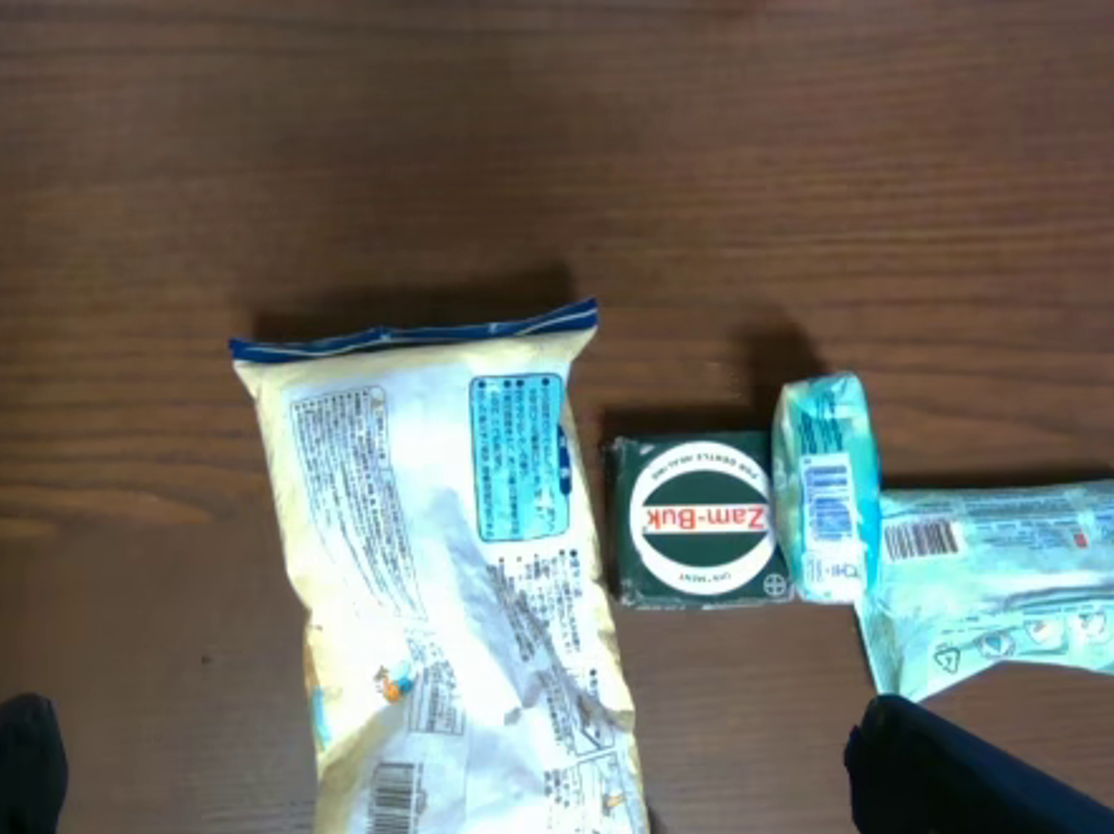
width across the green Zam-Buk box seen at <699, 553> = 0.055 metres
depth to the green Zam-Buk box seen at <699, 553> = 0.296 metres
